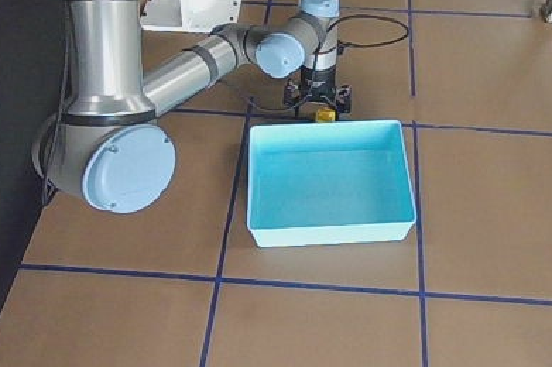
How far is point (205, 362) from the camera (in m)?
0.937
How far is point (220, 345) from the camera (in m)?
0.954
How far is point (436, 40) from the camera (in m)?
1.400
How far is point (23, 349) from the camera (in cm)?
95.1
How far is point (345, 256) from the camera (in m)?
1.051
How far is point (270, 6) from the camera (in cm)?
148.4
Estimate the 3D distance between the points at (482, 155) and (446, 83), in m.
0.220
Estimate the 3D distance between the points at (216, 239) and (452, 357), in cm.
50.6
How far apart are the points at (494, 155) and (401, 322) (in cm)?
44.7
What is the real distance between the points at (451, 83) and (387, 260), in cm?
50.3
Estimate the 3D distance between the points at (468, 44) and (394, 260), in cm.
65.0
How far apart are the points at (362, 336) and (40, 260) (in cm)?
65.6
